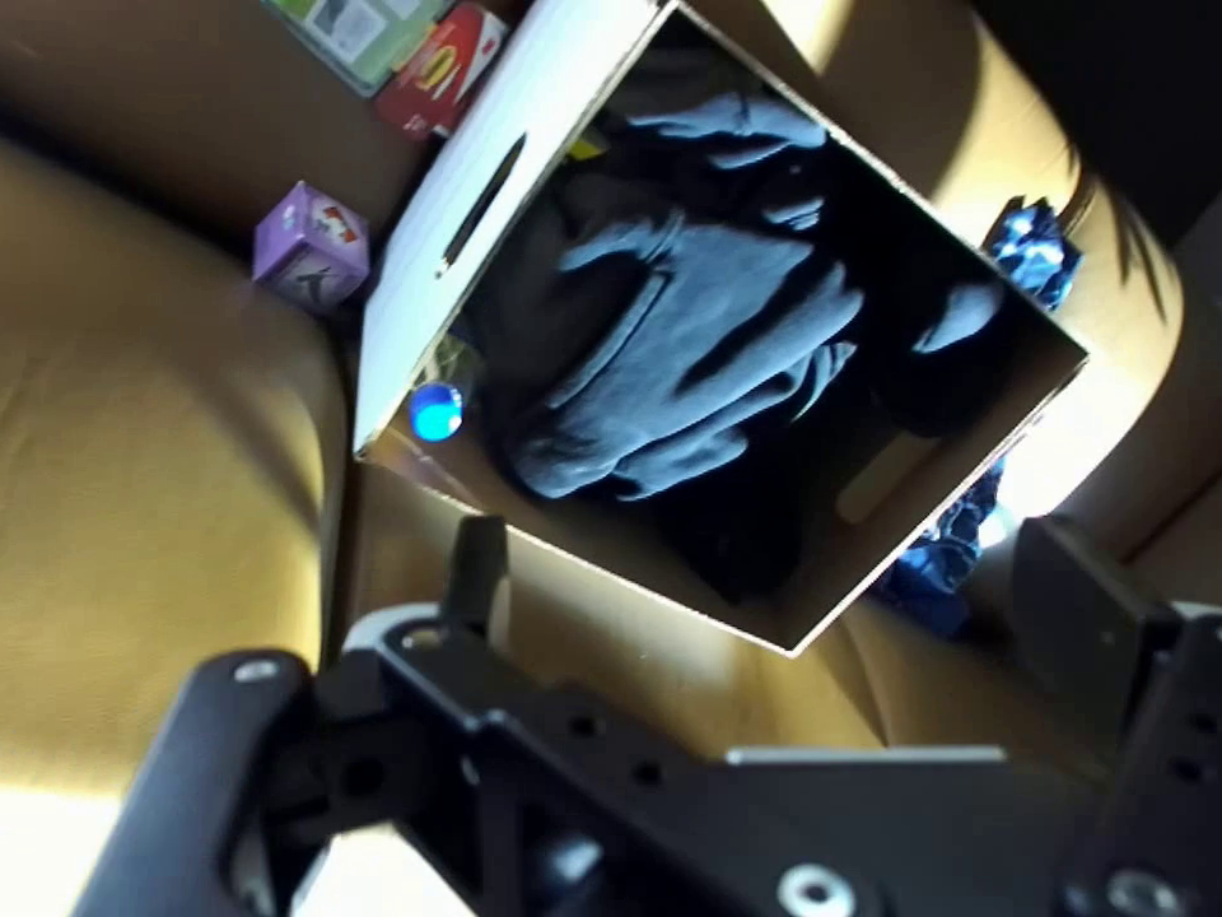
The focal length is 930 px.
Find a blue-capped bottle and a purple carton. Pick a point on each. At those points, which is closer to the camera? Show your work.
Blue-capped bottle: pixel (434, 412), depth ≈ 59.7 cm
Purple carton: pixel (311, 248), depth ≈ 68.6 cm
Compare the depths: 59.7 < 68.6
Answer: blue-capped bottle
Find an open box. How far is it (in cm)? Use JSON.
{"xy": [446, 241], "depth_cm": 60.0}
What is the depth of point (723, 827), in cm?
7.6
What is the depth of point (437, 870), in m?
0.109
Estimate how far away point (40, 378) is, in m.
0.468
